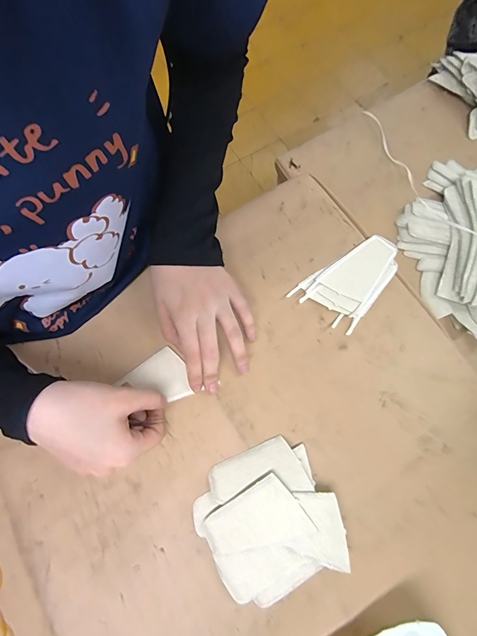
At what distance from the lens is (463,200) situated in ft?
1.36

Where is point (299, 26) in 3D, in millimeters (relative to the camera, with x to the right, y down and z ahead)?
(263, -1266, 1472)

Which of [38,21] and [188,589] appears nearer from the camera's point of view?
[38,21]

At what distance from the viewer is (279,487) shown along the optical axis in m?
0.30

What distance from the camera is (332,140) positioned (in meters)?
0.47

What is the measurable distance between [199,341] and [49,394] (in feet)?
0.42

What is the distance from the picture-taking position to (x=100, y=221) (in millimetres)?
257

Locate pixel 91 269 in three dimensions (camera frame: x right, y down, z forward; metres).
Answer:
(-0.128, -0.042, 0.294)

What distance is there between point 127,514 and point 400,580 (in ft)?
0.81

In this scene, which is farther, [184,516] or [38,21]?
[184,516]

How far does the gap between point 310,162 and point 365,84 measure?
120.1 cm

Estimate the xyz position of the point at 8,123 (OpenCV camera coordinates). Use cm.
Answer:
(-12.4, -10.5, 18.3)

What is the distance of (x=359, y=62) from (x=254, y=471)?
1.68 meters

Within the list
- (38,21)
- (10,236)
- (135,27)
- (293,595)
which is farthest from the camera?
(293,595)

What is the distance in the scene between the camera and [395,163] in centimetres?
45.3

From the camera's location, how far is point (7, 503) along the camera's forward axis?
0.31m

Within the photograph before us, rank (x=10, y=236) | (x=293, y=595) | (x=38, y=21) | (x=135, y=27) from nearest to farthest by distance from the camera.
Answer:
(x=38, y=21)
(x=135, y=27)
(x=10, y=236)
(x=293, y=595)

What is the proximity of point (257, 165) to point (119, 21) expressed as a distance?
1176 mm

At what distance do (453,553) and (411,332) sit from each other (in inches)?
7.94

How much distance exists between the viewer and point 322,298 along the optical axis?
370mm

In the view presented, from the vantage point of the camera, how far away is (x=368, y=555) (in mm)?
300

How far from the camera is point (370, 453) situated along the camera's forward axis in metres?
0.33

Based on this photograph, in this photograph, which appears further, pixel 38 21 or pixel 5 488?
pixel 5 488
